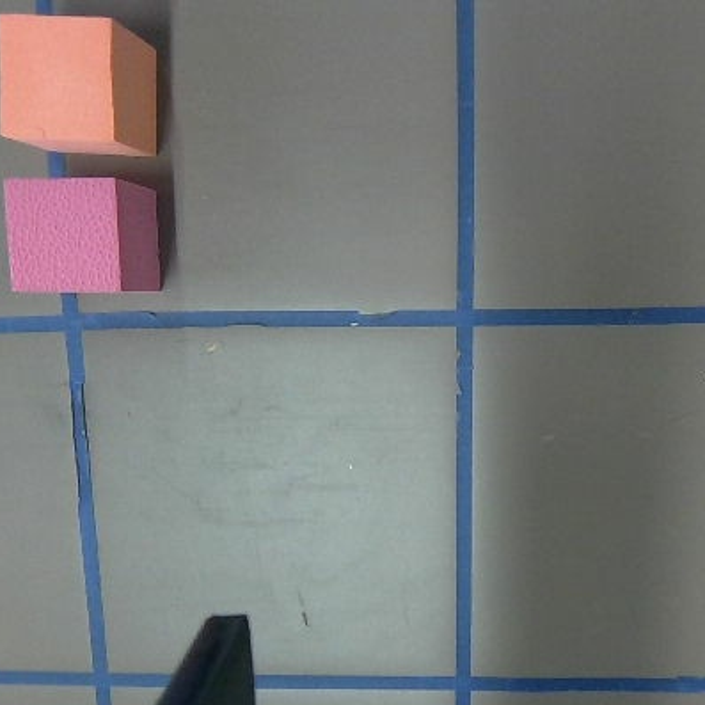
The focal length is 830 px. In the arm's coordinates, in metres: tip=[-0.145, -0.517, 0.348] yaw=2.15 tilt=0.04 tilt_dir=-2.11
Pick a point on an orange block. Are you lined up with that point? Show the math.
Orange block: at (77, 75)
Spot straight below the gripper: (484, 390)
Gap right in the picture: about -0.207 m
Gap up in the picture: about 0.173 m
Picture right, in the arm's axes = (cos(yaw), sin(yaw)) = (cos(2.15), sin(2.15)) = (-0.547, 0.837)
Picture up, in the arm's axes = (-sin(yaw), cos(yaw)) = (-0.837, -0.547)
Move = gap right * picture right + gap up * picture up = -0.207 * (-0.547, 0.837) + 0.173 * (-0.837, -0.547) = (-0.032, -0.268) m
Goal = tip + move = (-0.145, -0.517) + (-0.032, -0.268) = (-0.177, -0.785) m
Length of the move = sqrt((-0.032)^2 + (-0.268)^2) = 0.270 m
Lined up (within 0.02 m)? 0.270 >= 0.02, so no
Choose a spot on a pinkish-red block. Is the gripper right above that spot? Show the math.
Pinkish-red block: at (80, 231)
Spot straight below the gripper: (484, 390)
Gap right in the picture: about -0.213 m
Gap up in the picture: about 0.095 m
Picture right, in the arm's axes = (cos(yaw), sin(yaw)) = (cos(2.15), sin(2.15)) = (-0.547, 0.837)
Picture up, in the arm's axes = (-sin(yaw), cos(yaw)) = (-0.837, -0.547)
Move = gap right * picture right + gap up * picture up = -0.213 * (-0.547, 0.837) + 0.095 * (-0.837, -0.547) = (0.037, -0.230) m
Goal = tip + move = (-0.145, -0.517) + (0.037, -0.230) = (-0.108, -0.747) m
Length of the move = sqrt(0.037^2 + (-0.230)^2) = 0.233 m
Lined up (within 0.02 m)? 0.233 >= 0.02, so no
